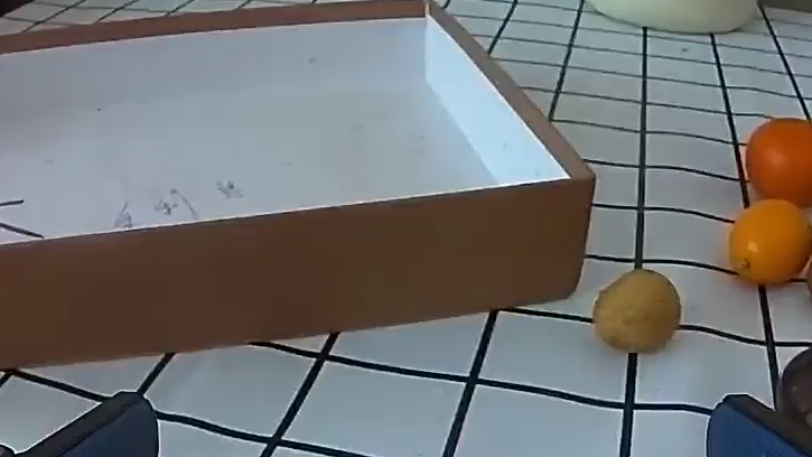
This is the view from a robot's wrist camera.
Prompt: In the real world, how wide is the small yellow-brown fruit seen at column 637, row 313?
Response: My estimate is 2.7 centimeters.

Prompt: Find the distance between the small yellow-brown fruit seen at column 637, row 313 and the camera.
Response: The depth is 24.5 centimeters.

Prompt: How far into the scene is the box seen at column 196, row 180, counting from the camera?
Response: It's about 34.4 centimeters away.

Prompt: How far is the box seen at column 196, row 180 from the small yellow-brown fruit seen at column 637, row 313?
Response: The distance is about 19.4 centimeters.

